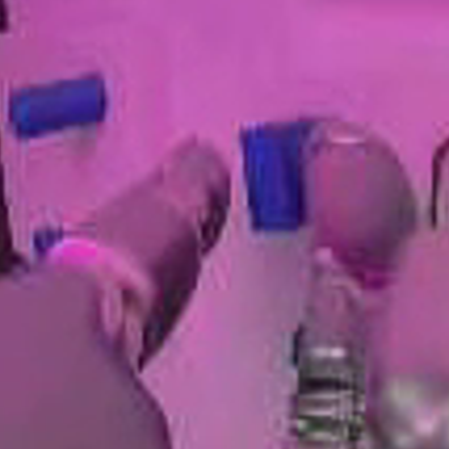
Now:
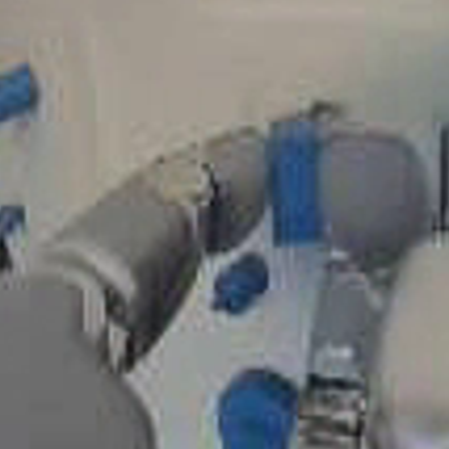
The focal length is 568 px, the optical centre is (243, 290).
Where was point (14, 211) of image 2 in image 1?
[55, 233]
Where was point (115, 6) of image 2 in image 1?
[211, 17]
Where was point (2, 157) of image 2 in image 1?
[55, 167]
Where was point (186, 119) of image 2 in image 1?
hidden
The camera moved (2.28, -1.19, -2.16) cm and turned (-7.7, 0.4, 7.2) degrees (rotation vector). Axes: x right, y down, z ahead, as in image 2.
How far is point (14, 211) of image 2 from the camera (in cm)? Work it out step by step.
Same point in image 1: (55, 233)
Lens distortion: too large to triangulate
Depth by eye ≈ 27.1 cm
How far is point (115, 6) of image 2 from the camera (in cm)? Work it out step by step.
Same point in image 1: (211, 17)
Lens distortion: too large to triangulate
Depth by eye ≈ 18.3 cm
